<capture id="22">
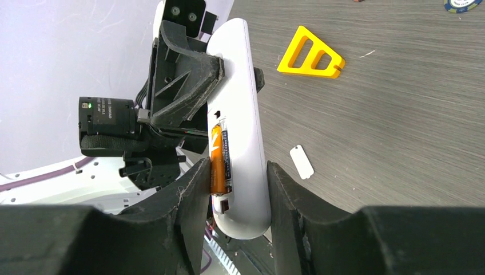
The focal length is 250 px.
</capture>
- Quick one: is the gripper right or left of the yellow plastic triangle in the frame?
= left
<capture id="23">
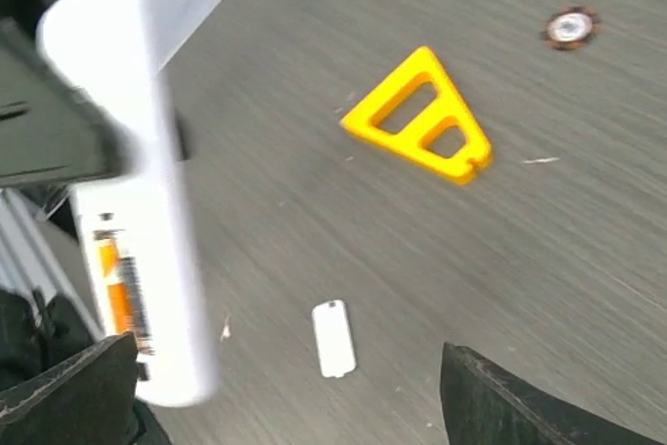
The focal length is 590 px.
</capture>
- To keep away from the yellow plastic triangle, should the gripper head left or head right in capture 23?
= left
